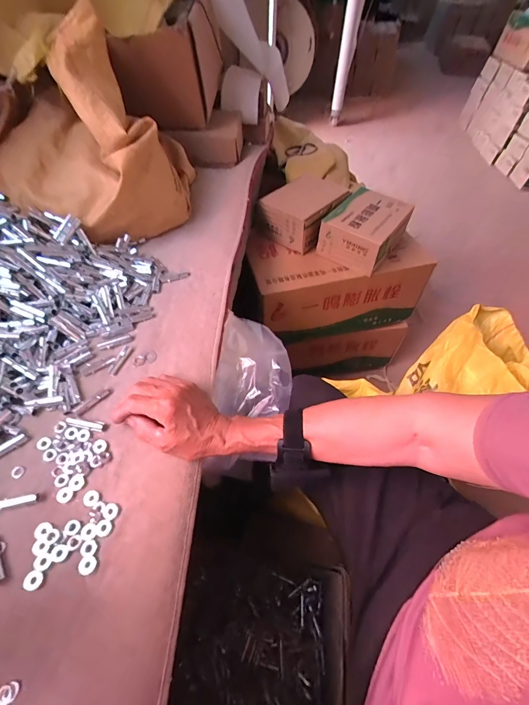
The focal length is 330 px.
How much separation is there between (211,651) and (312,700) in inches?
6.88

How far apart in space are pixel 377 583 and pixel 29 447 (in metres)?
0.430

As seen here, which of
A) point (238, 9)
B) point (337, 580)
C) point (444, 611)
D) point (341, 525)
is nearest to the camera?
point (444, 611)

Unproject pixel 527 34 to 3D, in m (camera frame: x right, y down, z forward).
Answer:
(1.069, -1.290, 1.332)

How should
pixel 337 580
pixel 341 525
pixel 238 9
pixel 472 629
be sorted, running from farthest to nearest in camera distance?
pixel 238 9 > pixel 337 580 > pixel 341 525 > pixel 472 629

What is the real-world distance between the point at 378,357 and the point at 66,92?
0.833 metres

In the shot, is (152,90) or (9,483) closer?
(9,483)

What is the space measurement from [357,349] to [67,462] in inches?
26.91

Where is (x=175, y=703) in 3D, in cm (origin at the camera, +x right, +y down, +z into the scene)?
(-14.3, 56.3, 52.6)

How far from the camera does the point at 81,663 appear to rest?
266mm

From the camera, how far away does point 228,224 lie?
0.594 metres

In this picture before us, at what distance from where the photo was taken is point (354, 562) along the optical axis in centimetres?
40.4

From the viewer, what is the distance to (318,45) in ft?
5.665

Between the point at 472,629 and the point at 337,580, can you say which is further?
the point at 337,580

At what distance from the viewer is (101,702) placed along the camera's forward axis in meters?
0.255

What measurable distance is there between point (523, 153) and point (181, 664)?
204.2cm

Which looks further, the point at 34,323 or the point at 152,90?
the point at 152,90

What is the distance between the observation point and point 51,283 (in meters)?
0.443

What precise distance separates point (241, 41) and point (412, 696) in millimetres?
1109

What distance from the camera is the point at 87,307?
0.454 metres

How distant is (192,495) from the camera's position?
353mm

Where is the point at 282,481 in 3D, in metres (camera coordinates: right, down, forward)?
(0.021, 0.153, 0.390)

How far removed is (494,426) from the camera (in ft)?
0.833
